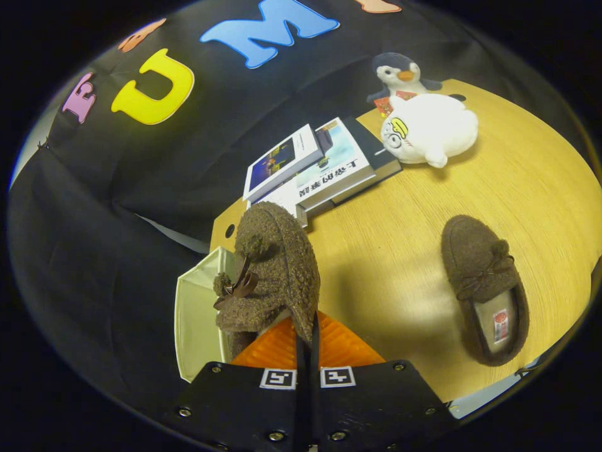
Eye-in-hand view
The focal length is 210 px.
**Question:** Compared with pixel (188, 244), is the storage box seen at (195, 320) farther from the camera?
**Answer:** nope

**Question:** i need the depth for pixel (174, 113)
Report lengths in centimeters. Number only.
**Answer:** 49.9

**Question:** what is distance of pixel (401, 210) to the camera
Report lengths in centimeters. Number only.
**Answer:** 32.1

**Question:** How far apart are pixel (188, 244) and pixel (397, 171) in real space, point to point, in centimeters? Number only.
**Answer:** 108.6

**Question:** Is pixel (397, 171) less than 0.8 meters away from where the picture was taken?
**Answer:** yep

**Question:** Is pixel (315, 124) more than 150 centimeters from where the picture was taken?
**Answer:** nope

